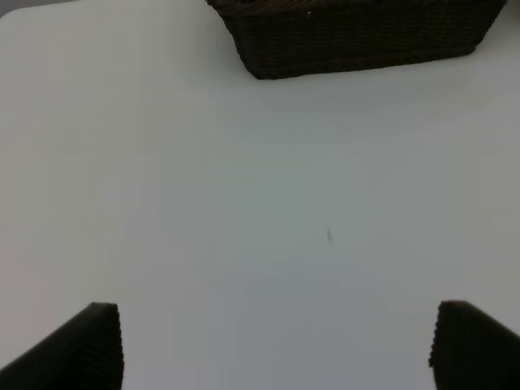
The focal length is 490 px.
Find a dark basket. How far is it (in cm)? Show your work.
Position in the image: (357, 36)
Endpoints: (233, 39), (482, 39)
Size in pixels = 482 - 233 = 249 px
Actual size ≈ 24.0 cm
Depth = focal length × actual size / size in pixels = 490 × 24.0 / 249 = 47.2 cm
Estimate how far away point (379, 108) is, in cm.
47.2
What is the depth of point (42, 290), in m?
0.386
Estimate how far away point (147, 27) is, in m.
0.565
